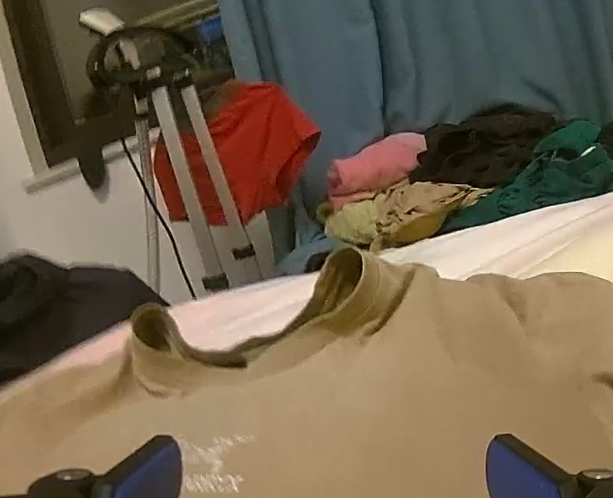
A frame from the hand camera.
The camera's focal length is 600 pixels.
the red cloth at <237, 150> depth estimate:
45.9 in
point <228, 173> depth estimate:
47.1 in
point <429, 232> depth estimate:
41.9 in
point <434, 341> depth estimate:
13.5 in
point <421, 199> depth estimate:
43.5 in
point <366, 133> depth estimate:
56.1 in
